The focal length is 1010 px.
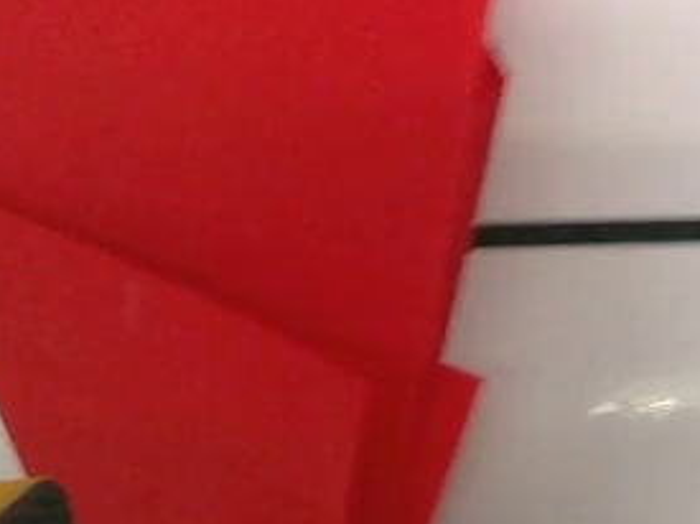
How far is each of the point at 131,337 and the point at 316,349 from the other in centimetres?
2.8

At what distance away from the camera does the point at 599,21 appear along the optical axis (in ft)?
0.49

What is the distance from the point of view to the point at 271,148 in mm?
155

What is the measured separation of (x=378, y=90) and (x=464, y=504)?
0.06 m

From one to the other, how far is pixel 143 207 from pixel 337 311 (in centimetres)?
3.4

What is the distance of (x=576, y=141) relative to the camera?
14.9cm

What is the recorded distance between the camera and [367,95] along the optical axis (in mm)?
153

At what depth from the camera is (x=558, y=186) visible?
14.9cm

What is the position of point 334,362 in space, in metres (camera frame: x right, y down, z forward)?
(-0.002, 0.014, 0.151)

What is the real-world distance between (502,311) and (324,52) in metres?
0.05

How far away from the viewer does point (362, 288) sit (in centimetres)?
15.1

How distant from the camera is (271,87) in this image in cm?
15.6

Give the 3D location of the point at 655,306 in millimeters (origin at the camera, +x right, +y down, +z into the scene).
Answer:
(45, 7, 146)

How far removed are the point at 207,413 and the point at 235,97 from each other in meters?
0.05

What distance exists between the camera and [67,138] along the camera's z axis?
161 millimetres

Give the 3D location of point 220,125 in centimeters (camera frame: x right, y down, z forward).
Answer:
(-2.0, -2.1, 15.7)

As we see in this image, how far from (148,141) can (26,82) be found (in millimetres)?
22

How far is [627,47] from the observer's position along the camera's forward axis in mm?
149
